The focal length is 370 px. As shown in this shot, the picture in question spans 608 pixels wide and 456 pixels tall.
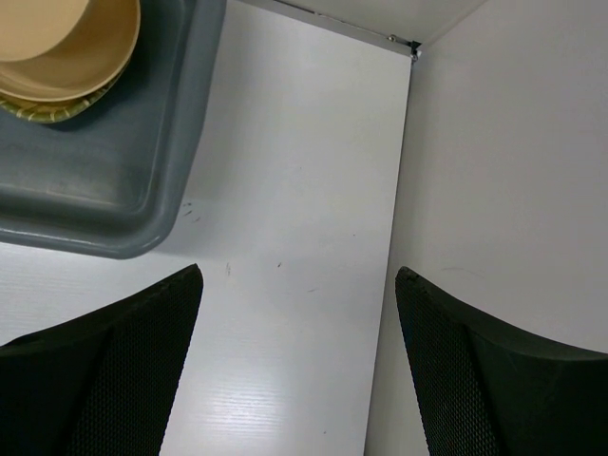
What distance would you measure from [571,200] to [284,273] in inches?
13.21

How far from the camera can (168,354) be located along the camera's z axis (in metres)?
0.12

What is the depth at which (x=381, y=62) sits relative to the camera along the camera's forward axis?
56.2 centimetres

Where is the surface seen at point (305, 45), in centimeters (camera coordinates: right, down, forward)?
(-1.0, -25.5, 52.5)

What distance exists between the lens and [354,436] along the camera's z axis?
1.760 ft

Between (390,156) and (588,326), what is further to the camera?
(390,156)

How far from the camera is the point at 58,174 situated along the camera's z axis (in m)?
0.42

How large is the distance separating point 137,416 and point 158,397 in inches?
0.49

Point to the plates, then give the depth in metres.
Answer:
(66,47), 0.359 metres

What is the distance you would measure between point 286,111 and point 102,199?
0.849ft

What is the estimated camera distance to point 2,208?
0.39 metres

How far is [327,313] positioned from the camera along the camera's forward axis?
52.8 cm

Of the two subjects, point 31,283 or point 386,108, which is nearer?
point 31,283

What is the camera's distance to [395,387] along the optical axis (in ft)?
1.71

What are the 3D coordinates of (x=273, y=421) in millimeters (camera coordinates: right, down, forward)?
(-53, 265, 500)

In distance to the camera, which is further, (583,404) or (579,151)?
(579,151)

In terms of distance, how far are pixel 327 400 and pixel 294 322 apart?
0.12m

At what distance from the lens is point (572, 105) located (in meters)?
0.33
